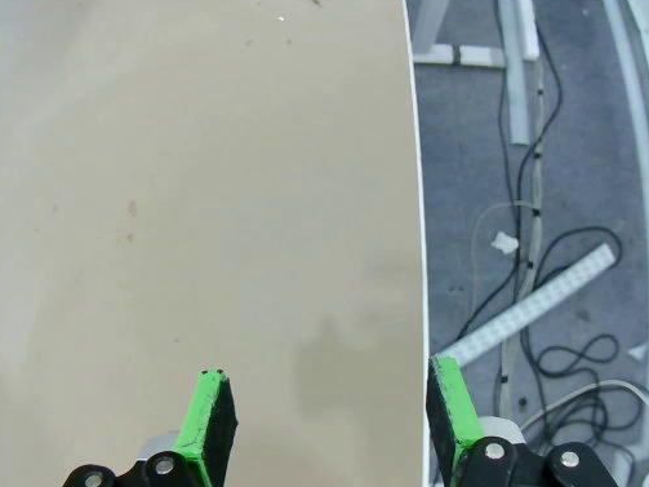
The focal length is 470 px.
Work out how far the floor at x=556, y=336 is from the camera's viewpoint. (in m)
Roughly 1.168 m.
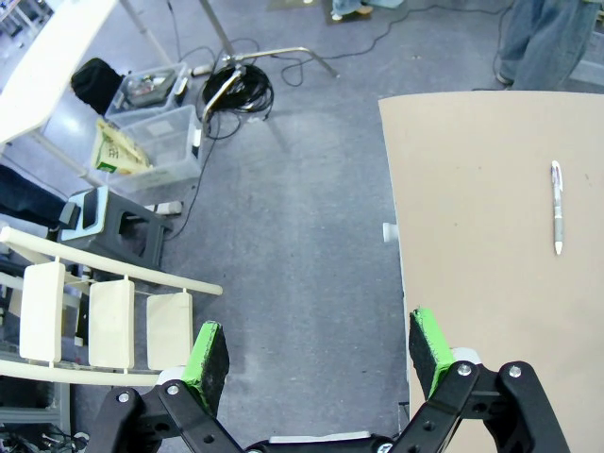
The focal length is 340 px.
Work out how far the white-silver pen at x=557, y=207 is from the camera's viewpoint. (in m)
Roughly 0.379 m.
